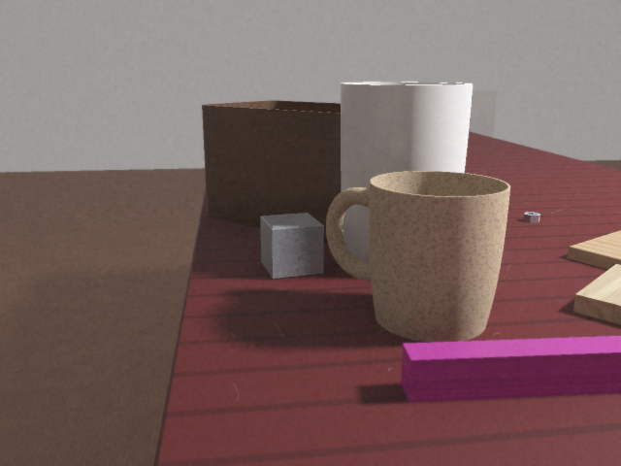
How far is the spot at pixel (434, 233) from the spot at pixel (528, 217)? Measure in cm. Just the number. 28.4
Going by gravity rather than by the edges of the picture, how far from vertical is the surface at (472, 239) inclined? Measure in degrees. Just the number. 1
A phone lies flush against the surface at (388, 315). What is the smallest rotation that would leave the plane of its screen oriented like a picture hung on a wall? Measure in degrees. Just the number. 9
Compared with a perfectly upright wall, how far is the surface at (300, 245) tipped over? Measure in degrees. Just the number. 0
